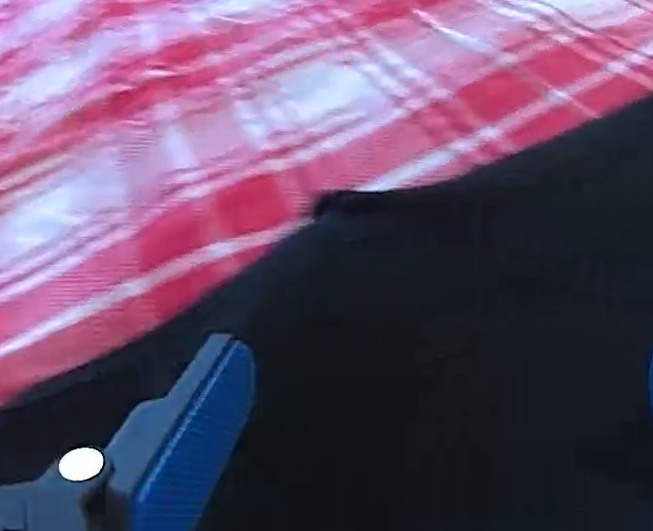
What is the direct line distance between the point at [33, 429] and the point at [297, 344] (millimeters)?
roughly 95 millimeters
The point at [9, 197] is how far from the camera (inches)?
roughly 11.7 inches
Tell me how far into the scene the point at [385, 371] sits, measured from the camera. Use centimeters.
roughly 17.4 centimeters
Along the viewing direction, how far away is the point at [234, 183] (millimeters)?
roughly 261 millimeters
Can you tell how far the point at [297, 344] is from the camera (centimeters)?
roughly 18.0 centimeters
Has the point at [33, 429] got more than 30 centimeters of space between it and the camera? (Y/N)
N
